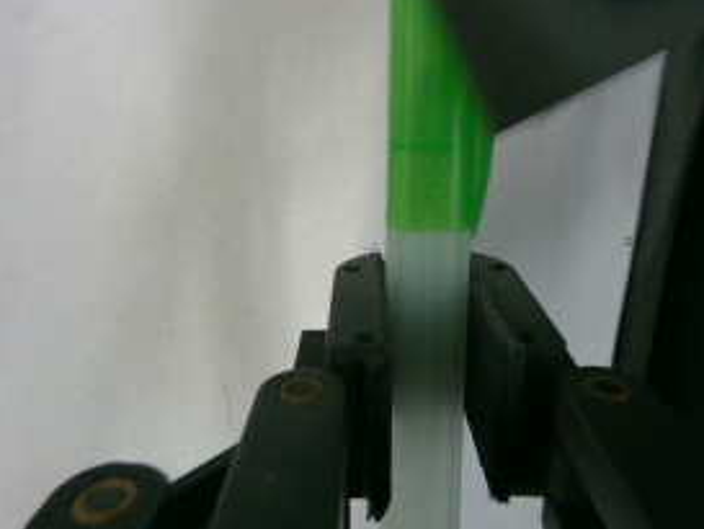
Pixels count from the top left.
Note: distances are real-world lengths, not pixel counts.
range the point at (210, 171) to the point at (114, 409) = 7.6 centimeters
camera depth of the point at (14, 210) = 16.2 centimeters
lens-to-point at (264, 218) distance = 17.0 centimeters
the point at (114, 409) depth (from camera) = 16.9 centimeters
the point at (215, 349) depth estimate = 17.1 centimeters
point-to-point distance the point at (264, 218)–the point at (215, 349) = 4.2 centimeters
